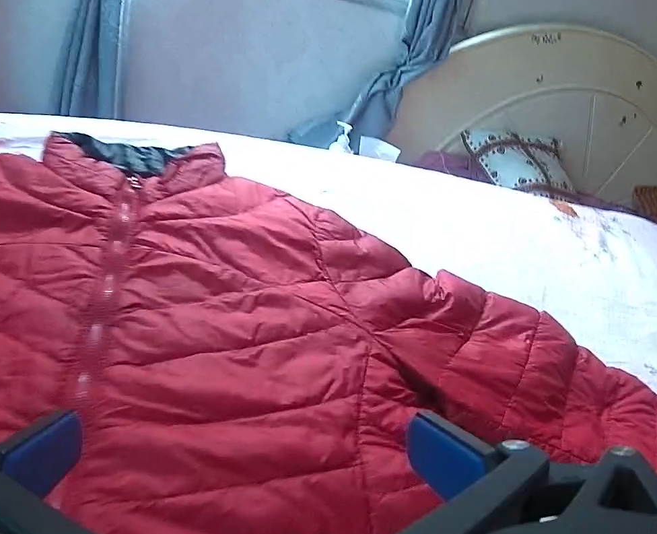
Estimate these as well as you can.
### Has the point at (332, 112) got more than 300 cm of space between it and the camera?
no

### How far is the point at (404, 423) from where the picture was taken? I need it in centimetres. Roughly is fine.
Close to 30 cm.

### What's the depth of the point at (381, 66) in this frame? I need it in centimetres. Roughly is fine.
I'd estimate 145 cm.

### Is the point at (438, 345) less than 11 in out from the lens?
no

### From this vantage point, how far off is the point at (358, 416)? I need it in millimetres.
Estimated at 288 mm.

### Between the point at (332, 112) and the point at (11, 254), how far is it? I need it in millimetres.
1312 mm

